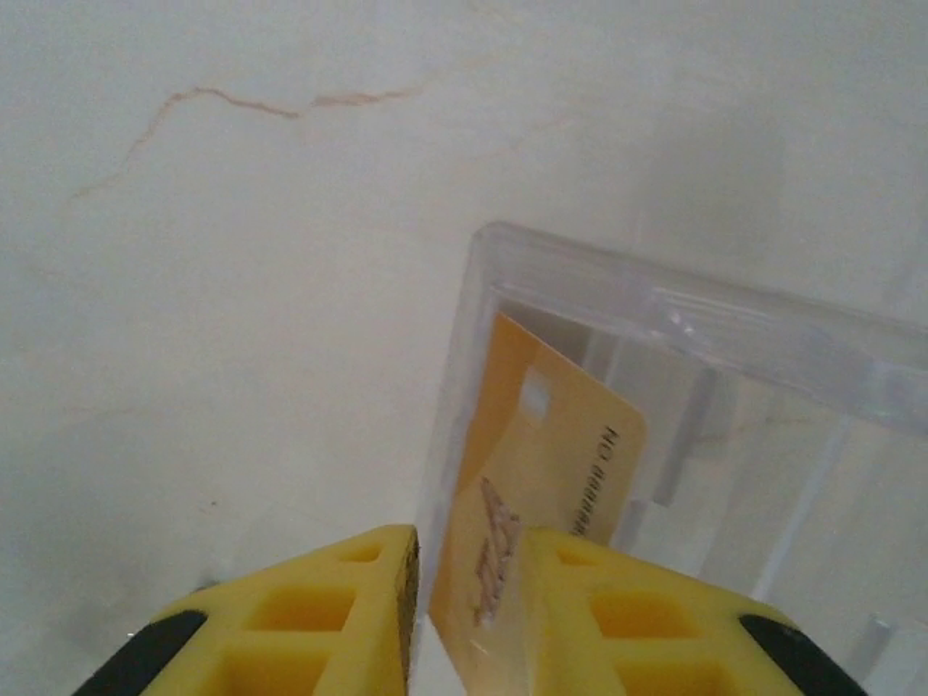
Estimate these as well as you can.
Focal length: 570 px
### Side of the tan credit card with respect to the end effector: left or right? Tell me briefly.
right

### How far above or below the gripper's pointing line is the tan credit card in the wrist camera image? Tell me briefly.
Offset is 1.1 cm up.

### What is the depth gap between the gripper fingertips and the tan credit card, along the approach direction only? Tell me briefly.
Estimated 1.3 cm.

